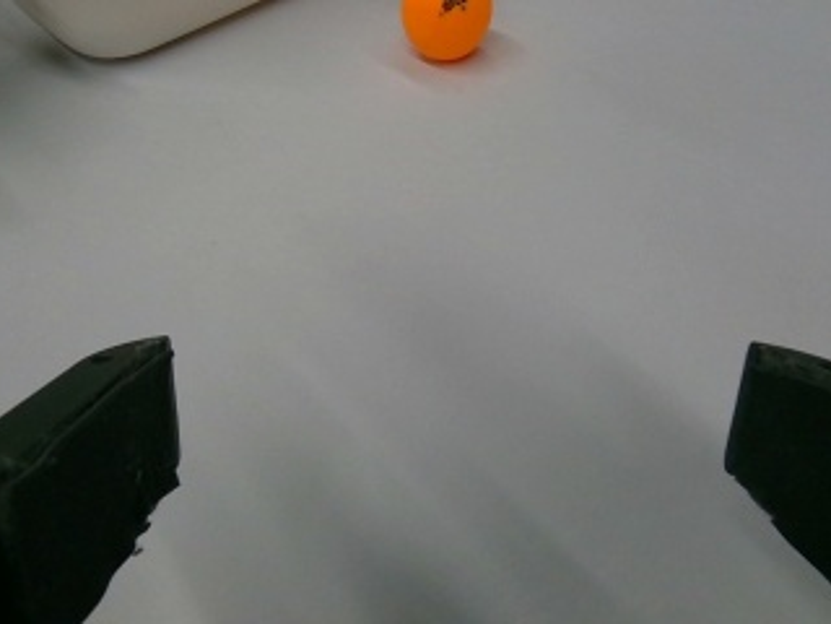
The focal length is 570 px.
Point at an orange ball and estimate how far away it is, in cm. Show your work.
Location: (442, 35)
Edge pixels: (406, 31), (484, 31)
Span in pixels = 484 - 406 = 78 px
Real span ≈ 3.4 cm
Depth = focal length * real span / span in pixels = 570 * 3.4 / 78 = 24.8 cm
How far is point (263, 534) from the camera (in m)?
0.137
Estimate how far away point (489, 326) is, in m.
0.169
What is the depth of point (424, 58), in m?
0.263
